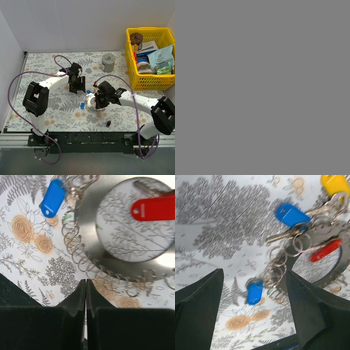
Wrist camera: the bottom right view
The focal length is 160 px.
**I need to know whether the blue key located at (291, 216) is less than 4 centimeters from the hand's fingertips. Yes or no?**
No.

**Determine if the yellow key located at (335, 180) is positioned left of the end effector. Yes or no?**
No.

